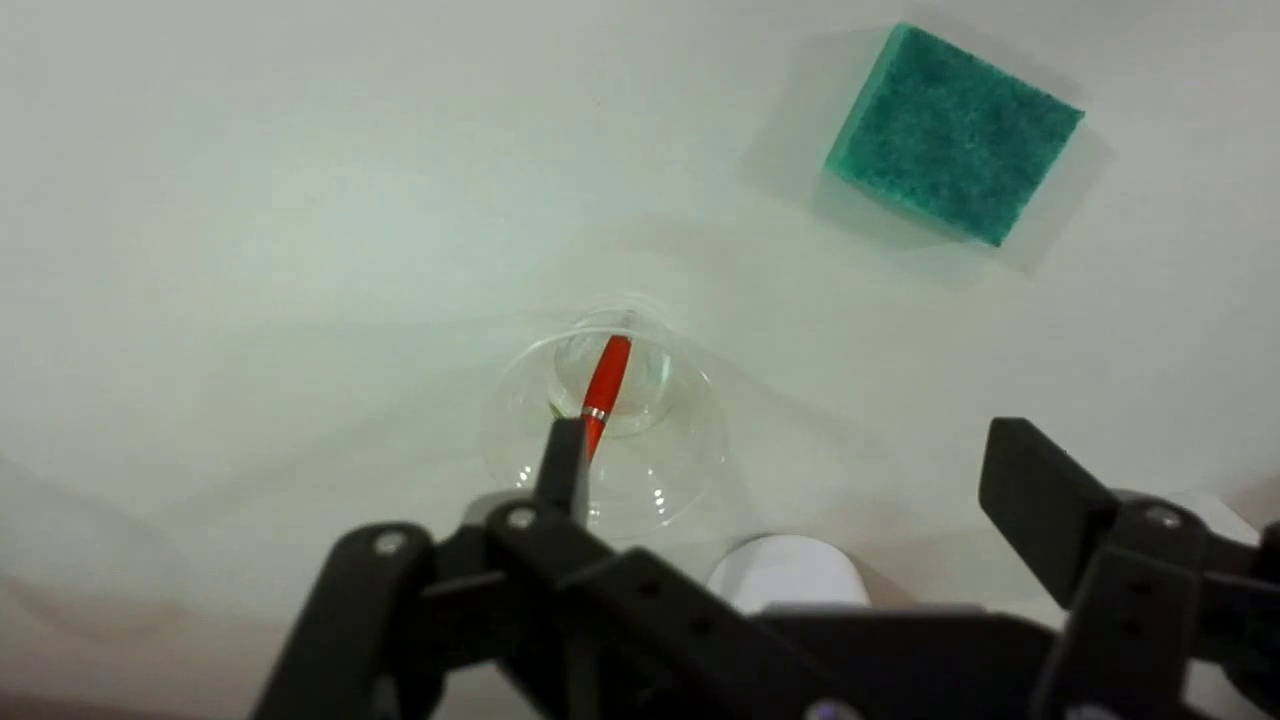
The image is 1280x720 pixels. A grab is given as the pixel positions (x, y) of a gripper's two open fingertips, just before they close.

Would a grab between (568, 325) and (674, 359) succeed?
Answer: No

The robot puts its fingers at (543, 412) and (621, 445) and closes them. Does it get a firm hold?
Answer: No

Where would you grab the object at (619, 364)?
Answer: [[570, 364], [642, 386]]

